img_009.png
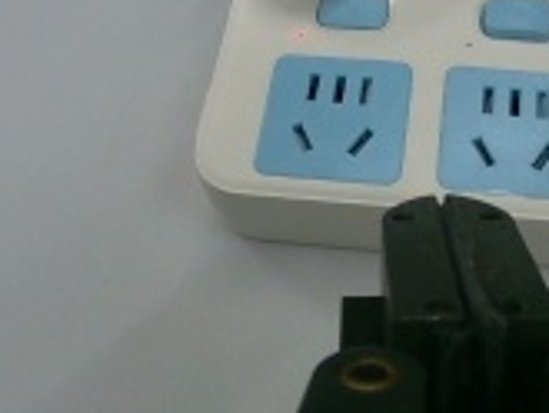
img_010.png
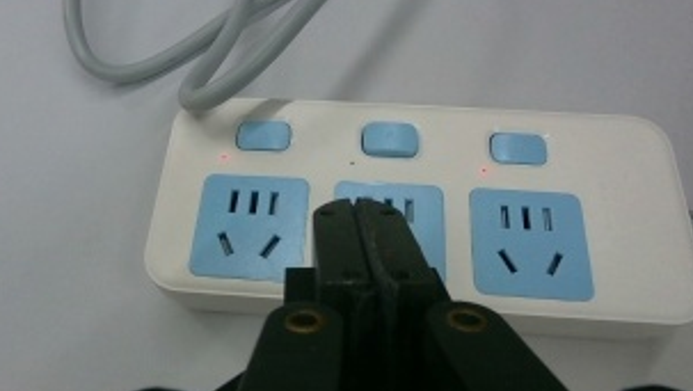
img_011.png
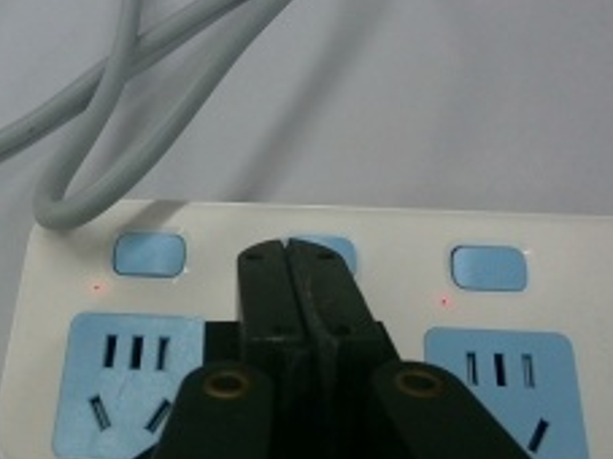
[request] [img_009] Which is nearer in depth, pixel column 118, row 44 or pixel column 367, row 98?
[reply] pixel column 367, row 98
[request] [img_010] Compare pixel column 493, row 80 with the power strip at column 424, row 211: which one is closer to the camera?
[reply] the power strip at column 424, row 211
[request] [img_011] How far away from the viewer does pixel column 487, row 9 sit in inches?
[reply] roughly 8.8 inches
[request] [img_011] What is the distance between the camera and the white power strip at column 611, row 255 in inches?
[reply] roughly 6.1 inches
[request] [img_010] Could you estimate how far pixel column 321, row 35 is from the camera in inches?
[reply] roughly 9.0 inches
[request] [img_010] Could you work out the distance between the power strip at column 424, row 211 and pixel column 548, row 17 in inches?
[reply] roughly 5.3 inches
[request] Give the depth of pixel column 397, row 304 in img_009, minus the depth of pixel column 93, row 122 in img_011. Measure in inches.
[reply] -3.4 inches
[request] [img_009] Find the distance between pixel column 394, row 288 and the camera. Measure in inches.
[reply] roughly 3.4 inches
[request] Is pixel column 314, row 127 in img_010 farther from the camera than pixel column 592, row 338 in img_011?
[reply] yes
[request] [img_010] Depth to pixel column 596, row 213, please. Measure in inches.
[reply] roughly 6.3 inches
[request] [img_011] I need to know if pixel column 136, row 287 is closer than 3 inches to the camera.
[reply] no
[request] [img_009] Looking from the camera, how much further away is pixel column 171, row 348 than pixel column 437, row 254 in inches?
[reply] roughly 3.6 inches
